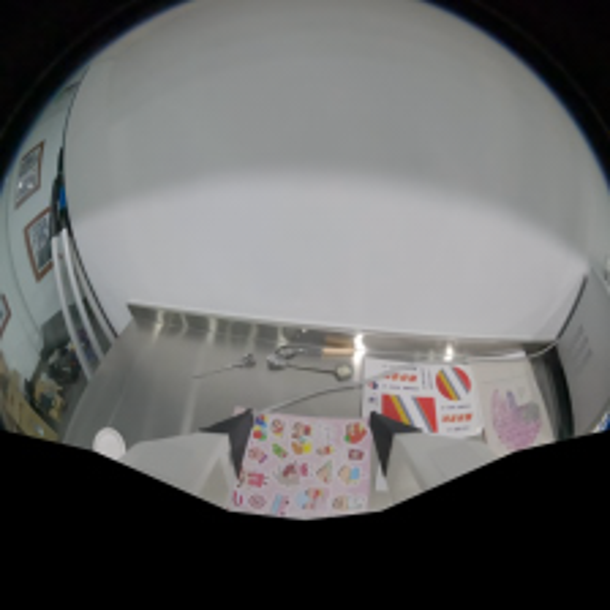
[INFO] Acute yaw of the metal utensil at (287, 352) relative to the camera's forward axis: 90°
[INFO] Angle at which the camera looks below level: 39°
